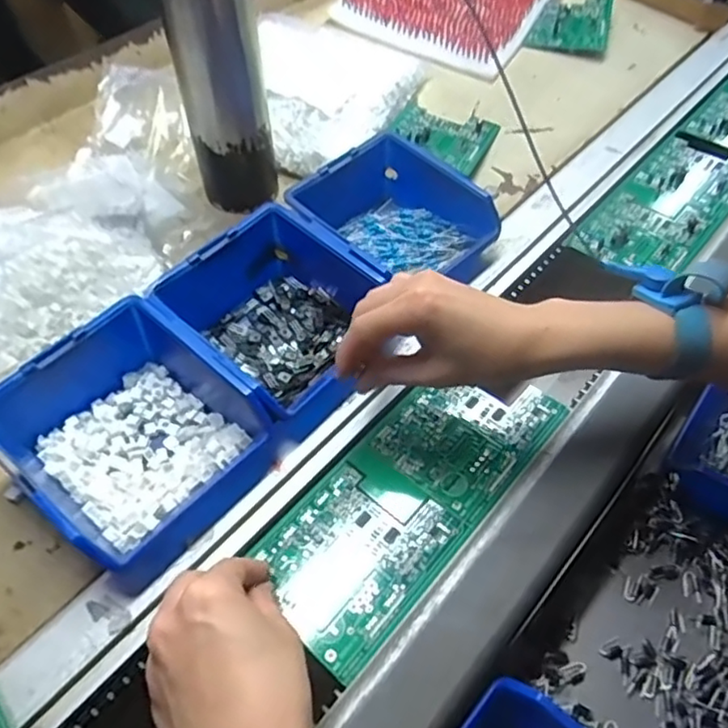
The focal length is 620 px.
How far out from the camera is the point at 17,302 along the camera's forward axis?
45.7 cm

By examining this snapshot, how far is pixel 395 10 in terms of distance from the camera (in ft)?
2.338

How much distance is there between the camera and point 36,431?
0.410 m

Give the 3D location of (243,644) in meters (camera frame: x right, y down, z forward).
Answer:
(-0.051, 0.120, 0.279)

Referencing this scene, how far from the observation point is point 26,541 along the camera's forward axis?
397 millimetres

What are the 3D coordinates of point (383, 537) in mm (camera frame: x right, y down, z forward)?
(13, 103, 376)

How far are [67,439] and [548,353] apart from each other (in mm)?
302

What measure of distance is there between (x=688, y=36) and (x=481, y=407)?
60.4 cm

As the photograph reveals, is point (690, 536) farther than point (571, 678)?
Yes

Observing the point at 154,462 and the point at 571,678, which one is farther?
the point at 154,462

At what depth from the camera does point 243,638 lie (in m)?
0.281

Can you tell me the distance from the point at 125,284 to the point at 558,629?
0.378 m

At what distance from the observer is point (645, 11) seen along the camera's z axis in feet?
2.346

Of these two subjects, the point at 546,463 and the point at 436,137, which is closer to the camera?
the point at 546,463

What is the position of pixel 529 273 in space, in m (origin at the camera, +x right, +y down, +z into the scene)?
(0.137, -0.074, 0.498)

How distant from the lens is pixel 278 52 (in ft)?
2.108

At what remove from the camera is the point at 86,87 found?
1.993 feet

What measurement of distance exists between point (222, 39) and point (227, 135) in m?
0.071

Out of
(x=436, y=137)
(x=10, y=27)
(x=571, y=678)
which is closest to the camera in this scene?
(x=571, y=678)

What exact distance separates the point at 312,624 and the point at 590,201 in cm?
40.8

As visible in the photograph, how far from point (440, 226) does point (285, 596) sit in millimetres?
304

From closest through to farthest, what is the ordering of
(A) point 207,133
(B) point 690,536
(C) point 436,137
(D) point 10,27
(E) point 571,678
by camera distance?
(E) point 571,678
(B) point 690,536
(A) point 207,133
(C) point 436,137
(D) point 10,27

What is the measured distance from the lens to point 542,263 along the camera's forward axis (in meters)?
0.502
